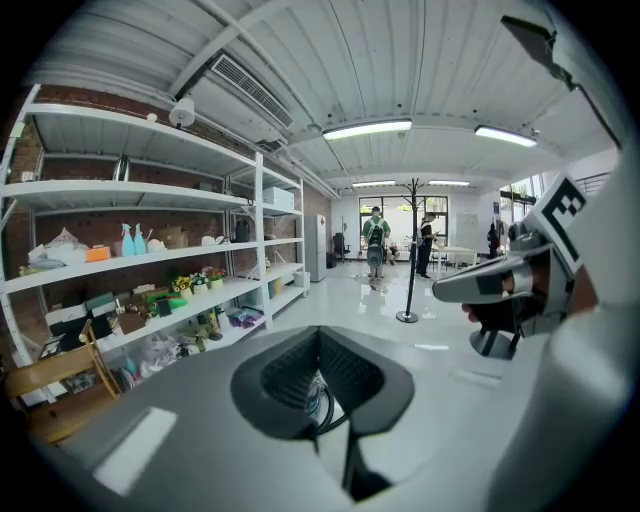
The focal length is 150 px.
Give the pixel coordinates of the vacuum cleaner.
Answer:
[314, 395]

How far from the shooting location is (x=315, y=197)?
4.470m

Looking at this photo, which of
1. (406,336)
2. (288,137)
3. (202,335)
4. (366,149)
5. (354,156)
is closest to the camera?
(202,335)

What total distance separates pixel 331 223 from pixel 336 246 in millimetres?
996

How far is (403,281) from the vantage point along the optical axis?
123.94 inches

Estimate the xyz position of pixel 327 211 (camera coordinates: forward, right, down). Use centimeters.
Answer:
(550.0, 22.7, -184.2)

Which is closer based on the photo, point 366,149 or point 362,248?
point 366,149

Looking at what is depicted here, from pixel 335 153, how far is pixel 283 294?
2941 mm

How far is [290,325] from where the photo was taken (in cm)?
169.8

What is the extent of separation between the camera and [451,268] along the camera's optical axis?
398.9cm

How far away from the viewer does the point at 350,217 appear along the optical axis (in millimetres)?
5646

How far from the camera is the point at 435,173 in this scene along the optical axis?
117.94 inches

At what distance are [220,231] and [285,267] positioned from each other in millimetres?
993

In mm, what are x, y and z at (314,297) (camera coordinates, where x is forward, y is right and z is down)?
(2505, -118, 631)

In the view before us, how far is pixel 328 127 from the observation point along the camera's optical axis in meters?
1.891

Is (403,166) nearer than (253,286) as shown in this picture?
No

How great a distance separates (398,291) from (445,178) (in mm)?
4008

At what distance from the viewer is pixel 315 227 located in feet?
10.147
